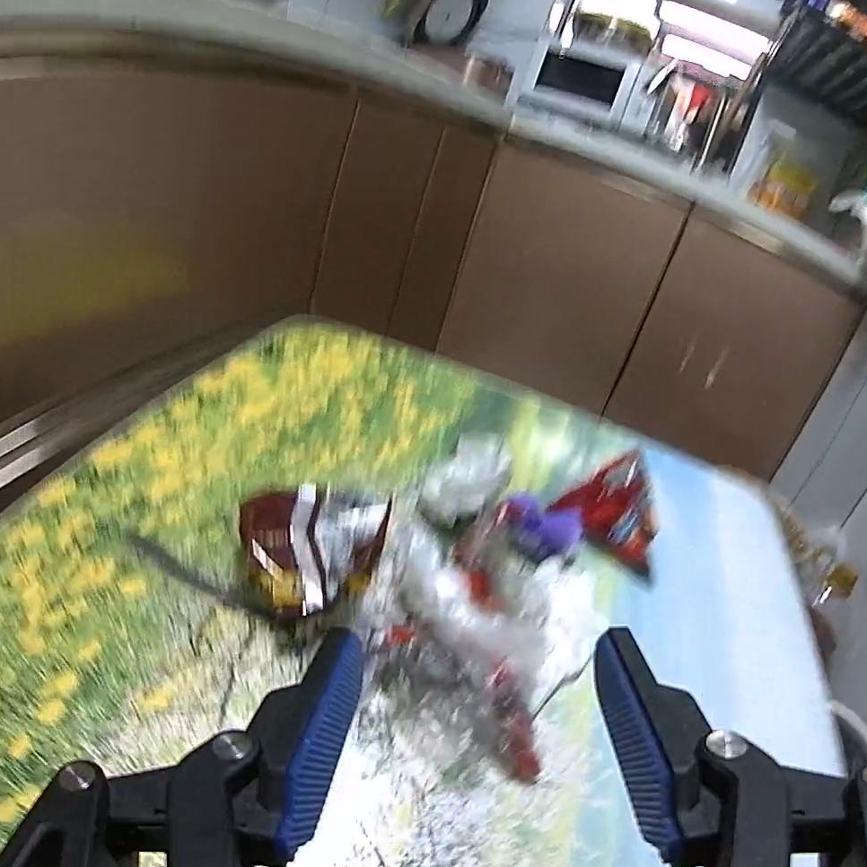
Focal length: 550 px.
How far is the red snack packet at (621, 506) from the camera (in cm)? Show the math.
Real size ~ 6.8 cm
Edge pixels: (594, 543), (646, 472)
Size in pixels = sqrt((646 - 594)**2 + (543 - 472)**2) = 88 px
Distance from the camera = focal length * real size / size in pixels = 550 * 6.8 / 88 = 42.5 cm
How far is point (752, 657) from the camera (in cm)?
36.4
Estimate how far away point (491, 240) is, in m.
1.192
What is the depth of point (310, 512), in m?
0.317
